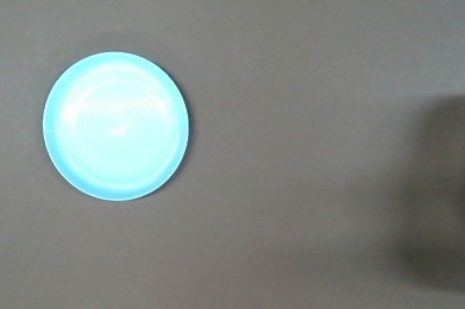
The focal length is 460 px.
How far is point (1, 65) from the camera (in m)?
0.589
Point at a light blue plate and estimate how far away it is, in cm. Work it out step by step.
Pixel: (115, 117)
Opposite edges: (115, 52), (115, 200)
Size in the image = 200 − 52 = 148 px
Physical size ≈ 18.4 cm
Depth = focal length × physical size / size in the image = 460 × 18.4 / 148 = 57.2 cm
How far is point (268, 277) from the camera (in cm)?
62.0
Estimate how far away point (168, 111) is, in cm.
58.2
